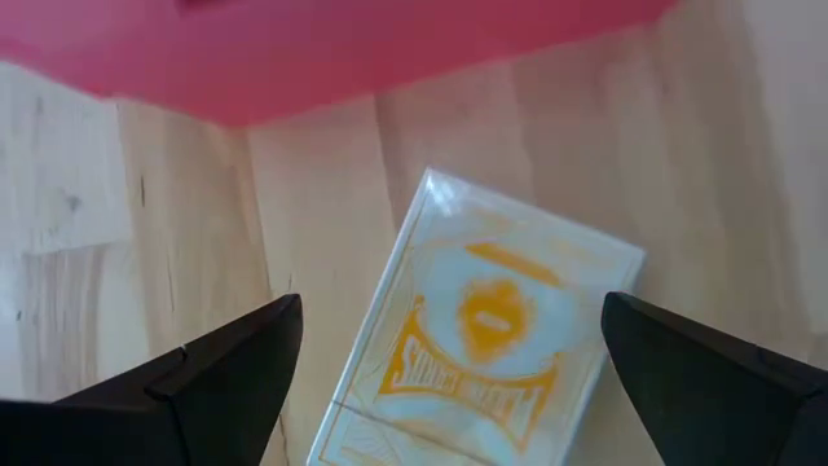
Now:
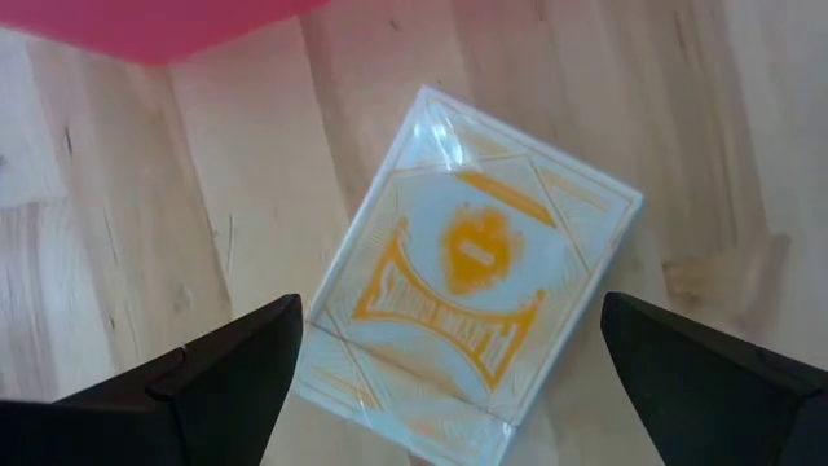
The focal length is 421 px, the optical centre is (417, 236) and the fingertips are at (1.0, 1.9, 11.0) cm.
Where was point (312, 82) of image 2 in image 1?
[381, 155]
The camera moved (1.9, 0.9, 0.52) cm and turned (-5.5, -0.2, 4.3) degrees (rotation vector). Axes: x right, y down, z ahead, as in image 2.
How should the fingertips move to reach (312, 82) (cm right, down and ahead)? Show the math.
Match in image 1: (381, 155)
Lens distortion: small
With the camera's turn undone = (381, 155) rotated by (5.5, 0.2, -4.3) degrees = (374, 115)
Parallax in x = 374 − 312 = 62 px
Pixels from centre = 374 − 417 = -43 px
Depth = (focal length × move right − pixels from centre × move ahead) / parallax = (421 × 1.9 − (-43) × 0.52) / 62 = (799.9 − (-22.36)) / 62 = 822.26 / 62 = 13.3 cm
Right of the camera = (x − centre x) × depth / focal length = (312 − 417) × 13.3 / 421 = -3.3 cm
Down from the camera = (y − centre y) × depth / focal length = (82 − 236) × 13.3 / 421 = -4.9 cm
Offset = (right, down, depth) − fingertips = (-3.3, -4.9, 13.3) − (1.0, 1.9, 11.0) = (-4.3, -6.8, 2.3) cm
Between the fingers? no
